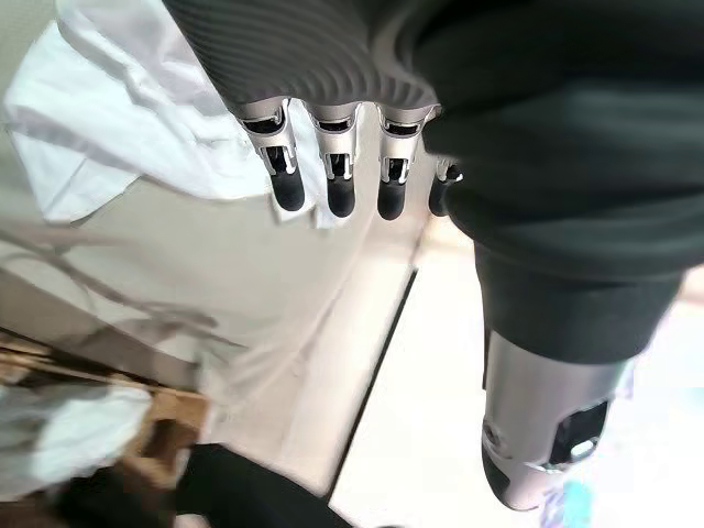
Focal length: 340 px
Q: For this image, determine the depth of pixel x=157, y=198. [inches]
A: Roughly 12.7 inches
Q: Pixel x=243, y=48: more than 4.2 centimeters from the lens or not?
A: Yes
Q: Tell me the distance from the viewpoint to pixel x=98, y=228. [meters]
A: Roughly 0.323 meters
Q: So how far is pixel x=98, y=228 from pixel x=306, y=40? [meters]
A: Roughly 0.357 meters
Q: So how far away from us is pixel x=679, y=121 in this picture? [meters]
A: Roughly 0.043 meters
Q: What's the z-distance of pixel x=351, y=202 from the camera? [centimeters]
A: Roughly 17.3 centimeters
